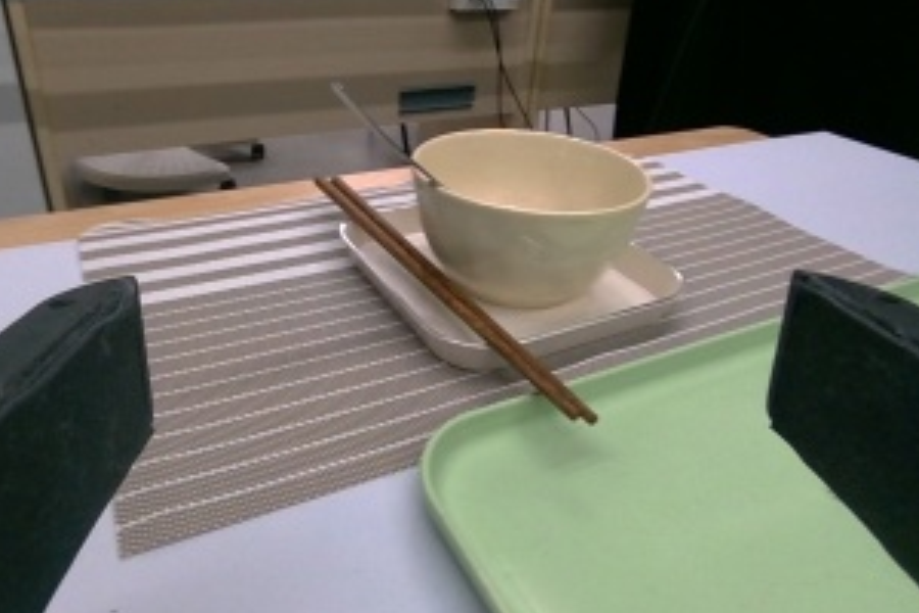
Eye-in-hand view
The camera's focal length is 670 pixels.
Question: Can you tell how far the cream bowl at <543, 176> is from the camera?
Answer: About 38.8cm.

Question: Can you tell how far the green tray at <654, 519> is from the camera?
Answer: About 22.2cm.

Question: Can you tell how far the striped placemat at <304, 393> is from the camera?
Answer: About 27.7cm.

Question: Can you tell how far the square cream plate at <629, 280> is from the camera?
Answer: About 36.9cm.

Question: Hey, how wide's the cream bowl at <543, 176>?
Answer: About 10.0cm.

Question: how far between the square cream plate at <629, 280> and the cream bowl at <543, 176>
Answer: About 7.7cm.

